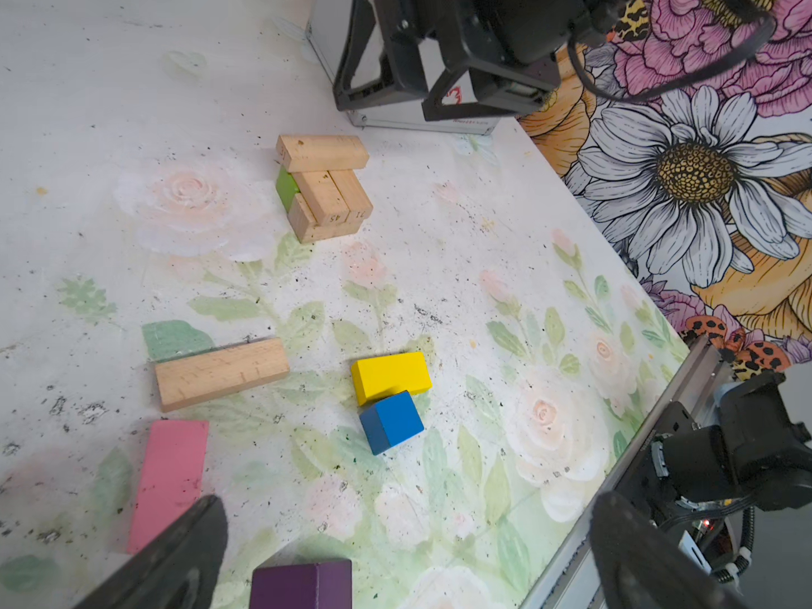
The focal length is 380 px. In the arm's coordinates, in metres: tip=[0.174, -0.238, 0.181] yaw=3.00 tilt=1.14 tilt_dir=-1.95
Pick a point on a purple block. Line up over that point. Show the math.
Purple block: pixel (299, 596)
Going straight down, the gripper lands at: (278, 560)
Error right in the picture ≈ 0.011 m
Error up in the picture ≈ -0.016 m
Picture right, in the arm's axes = (cos(yaw), sin(yaw)) = (cos(3.00), sin(3.00)) = (-0.990, 0.141)
Picture up, in the arm's axes = (-sin(yaw), cos(yaw)) = (-0.141, -0.990)
Move = error right × picture right + error up × picture up = 0.011 × (-0.990, 0.141) + (-0.016) × (-0.141, -0.990) = (-0.009, 0.017) m
New position = tip + move = (0.174, -0.238) + (-0.009, 0.017) = (0.165, -0.221) m
Length of the move = √((-0.009)² + 0.017²) = 0.019 m
Already lined up (within 0.02 m)? 0.019 < 0.02, so yes
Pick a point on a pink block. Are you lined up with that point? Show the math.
Pink block: pixel (169, 484)
Going straight down, the gripper lands at: (278, 560)
Error right in the picture ≈ -0.063 m
Error up in the picture ≈ 0.030 m
Picture right, in the arm's axes = (cos(yaw), sin(yaw)) = (cos(3.00), sin(3.00)) = (-0.990, 0.141)
Picture up, in the arm's axes = (-sin(yaw), cos(yaw)) = (-0.141, -0.990)
Move = error right × picture right + error up × picture up = -0.063 × (-0.990, 0.141) + 0.030 × (-0.141, -0.990) = (0.058, -0.039) m
New position = tip + move = (0.174, -0.238) + (0.058, -0.039) = (0.232, -0.277) m
Length of the move = √(0.058² + (-0.039)²) = 0.070 m
Lined up (within 0.02 m)? 0.070 ≥ 0.02, so no
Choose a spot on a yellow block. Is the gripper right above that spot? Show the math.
Yellow block: pixel (389, 375)
Going straight down, the gripper lands at: (278, 560)
Error right in the picture ≈ 0.061 m
Error up in the picture ≈ 0.114 m
Picture right, in the arm's axes = (cos(yaw), sin(yaw)) = (cos(3.00), sin(3.00)) = (-0.990, 0.141)
Picture up, in the arm's axes = (-sin(yaw), cos(yaw)) = (-0.141, -0.990)
Move = error right × picture right + error up × picture up = 0.061 × (-0.990, 0.141) + 0.114 × (-0.141, -0.990) = (-0.076, -0.104) m
New position = tip + move = (0.174, -0.238) + (-0.076, -0.104) = (0.098, -0.342) m
Length of the move = √((-0.076)² + (-0.104)²) = 0.129 m
Lined up (within 0.02 m)? 0.129 ≥ 0.02, so no
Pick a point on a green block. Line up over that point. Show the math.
Green block: pixel (285, 182)
Going straight down, the gripper lands at: (278, 560)
Error right in the picture ≈ -0.047 m
Error up in the picture ≈ 0.259 m
Picture right, in the arm's axes = (cos(yaw), sin(yaw)) = (cos(3.00), sin(3.00)) = (-0.990, 0.141)
Picture up, in the arm's axes = (-sin(yaw), cos(yaw)) = (-0.141, -0.990)
Move = error right × picture right + error up × picture up = -0.047 × (-0.990, 0.141) + 0.259 × (-0.141, -0.990) = (0.010, -0.263) m
New position = tip + move = (0.174, -0.238) + (0.010, -0.263) = (0.184, -0.501) m
Length of the move = √(0.010² + (-0.263)²) = 0.263 m
Already lined up (within 0.02 m)? 0.263 ≥ 0.02, so no
